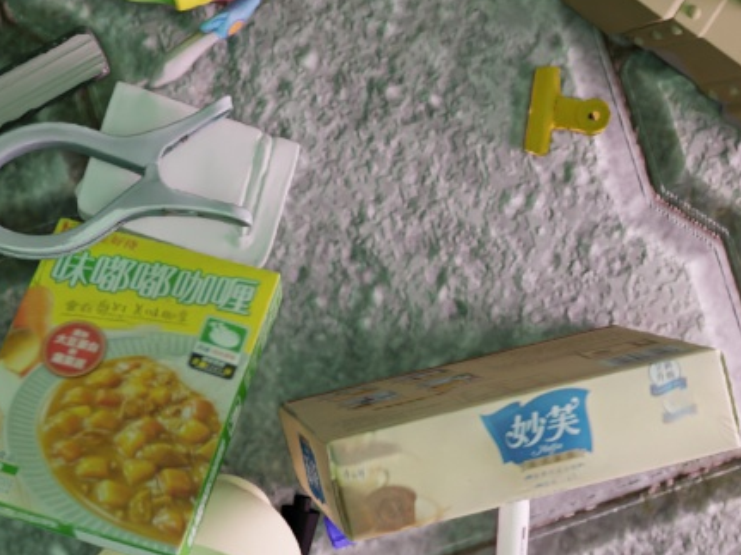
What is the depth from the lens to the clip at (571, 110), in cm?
91.3
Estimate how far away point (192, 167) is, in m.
0.880
